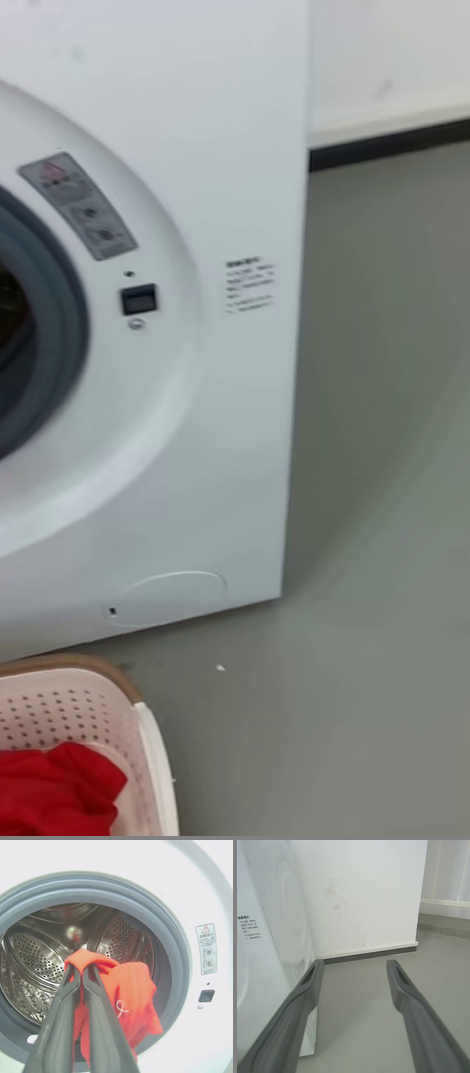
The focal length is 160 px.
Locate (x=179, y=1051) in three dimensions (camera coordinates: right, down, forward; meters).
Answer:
(0.119, 0.183, 0.332)

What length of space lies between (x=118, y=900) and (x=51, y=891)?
79 mm

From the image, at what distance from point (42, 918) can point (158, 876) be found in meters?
0.457

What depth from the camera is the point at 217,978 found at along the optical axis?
0.281 meters

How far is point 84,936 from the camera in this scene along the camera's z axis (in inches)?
23.54

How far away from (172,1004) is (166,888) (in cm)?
17.9

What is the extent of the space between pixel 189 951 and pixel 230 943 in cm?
5.7

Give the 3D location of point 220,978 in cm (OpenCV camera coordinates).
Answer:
(16.1, 3.5, 28.2)

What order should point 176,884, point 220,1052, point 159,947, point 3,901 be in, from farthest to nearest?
point 220,1052
point 159,947
point 176,884
point 3,901

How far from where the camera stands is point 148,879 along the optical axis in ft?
0.631

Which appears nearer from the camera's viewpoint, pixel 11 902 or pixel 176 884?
pixel 11 902

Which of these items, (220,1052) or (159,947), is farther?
(220,1052)

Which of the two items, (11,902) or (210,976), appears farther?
(210,976)

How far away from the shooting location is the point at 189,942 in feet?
0.795

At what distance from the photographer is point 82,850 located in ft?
0.532

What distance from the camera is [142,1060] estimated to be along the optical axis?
1.078ft

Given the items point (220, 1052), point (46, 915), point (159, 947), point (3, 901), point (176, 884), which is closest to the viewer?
point (3, 901)

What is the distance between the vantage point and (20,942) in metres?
0.552

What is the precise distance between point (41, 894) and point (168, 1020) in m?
0.276

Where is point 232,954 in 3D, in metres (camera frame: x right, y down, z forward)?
(0.164, -0.003, 0.259)

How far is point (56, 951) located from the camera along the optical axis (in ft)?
1.936

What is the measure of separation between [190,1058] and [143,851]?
1.163ft

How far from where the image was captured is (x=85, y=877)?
0.174m
